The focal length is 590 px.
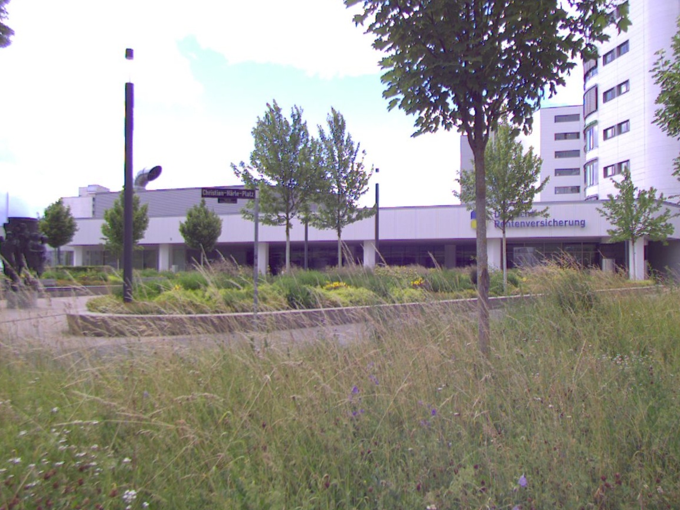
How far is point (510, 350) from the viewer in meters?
6.82

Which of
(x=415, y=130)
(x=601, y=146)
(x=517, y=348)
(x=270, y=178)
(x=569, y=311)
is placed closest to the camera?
(x=415, y=130)

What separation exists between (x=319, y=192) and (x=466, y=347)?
18.4 m

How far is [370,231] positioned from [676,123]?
3445 cm

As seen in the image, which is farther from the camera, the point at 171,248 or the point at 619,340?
the point at 171,248

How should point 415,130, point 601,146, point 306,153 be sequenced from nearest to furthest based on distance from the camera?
point 415,130 → point 306,153 → point 601,146

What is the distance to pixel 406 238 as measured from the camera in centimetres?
4760

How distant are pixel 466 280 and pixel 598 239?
29786 mm

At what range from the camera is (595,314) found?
776 centimetres

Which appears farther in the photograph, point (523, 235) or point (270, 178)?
point (523, 235)

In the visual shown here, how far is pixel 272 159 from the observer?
21.4 metres

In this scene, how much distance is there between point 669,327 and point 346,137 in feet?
58.4

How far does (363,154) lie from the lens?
76.6 feet

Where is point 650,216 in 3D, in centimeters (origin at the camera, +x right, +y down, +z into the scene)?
(1694, -200, 3097)

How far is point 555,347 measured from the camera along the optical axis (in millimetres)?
6349

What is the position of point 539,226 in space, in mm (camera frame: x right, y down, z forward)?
(14275, -1968, 41091)

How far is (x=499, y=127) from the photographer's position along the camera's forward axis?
239 inches

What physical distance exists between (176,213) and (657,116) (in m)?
45.8

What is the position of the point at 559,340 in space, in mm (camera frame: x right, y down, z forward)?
(2768, 1043, 7222)

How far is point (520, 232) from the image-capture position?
41557 millimetres

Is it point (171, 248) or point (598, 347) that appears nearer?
point (598, 347)

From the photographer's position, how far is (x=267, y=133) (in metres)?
19.5

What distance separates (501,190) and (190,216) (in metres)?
27.6
